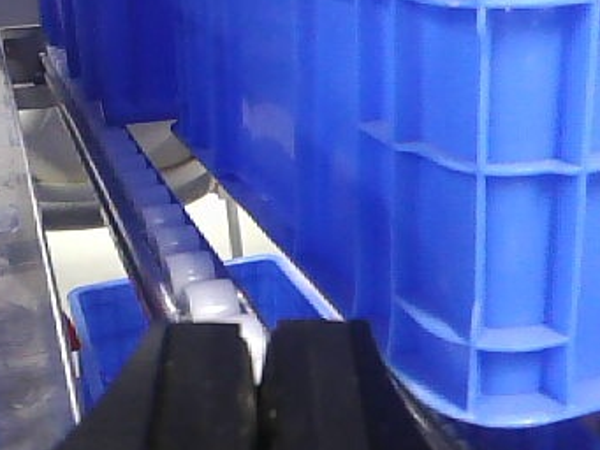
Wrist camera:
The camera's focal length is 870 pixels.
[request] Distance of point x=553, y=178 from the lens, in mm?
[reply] 266mm
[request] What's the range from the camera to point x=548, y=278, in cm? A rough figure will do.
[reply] 28cm
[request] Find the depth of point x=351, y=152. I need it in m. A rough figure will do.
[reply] 0.33m
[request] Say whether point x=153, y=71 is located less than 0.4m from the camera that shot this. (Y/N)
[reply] N
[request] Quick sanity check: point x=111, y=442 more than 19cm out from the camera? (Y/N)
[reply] N
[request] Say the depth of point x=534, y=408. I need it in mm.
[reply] 277mm
